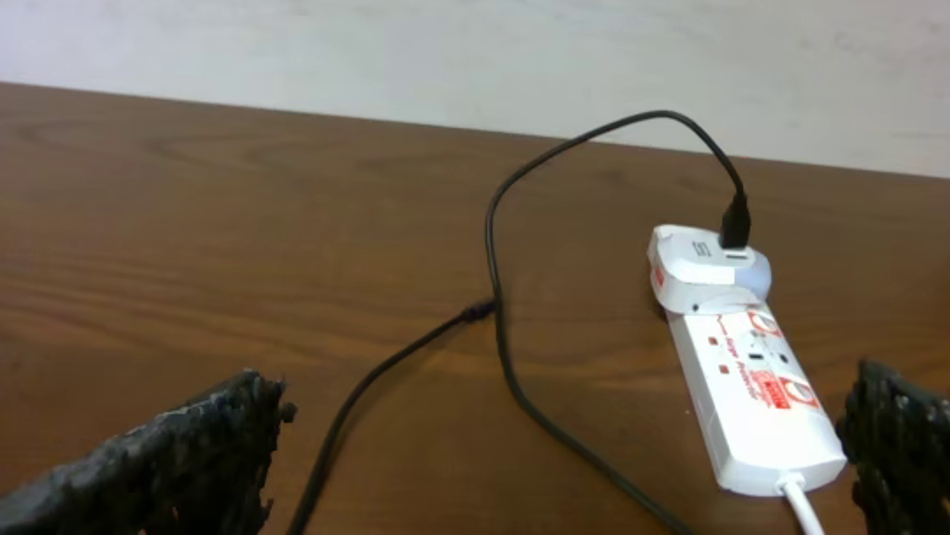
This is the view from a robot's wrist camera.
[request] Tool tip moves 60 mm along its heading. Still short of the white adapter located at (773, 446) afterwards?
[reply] yes
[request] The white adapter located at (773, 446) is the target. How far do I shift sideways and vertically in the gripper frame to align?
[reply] You'd move 0.107 m right and 0.142 m down.
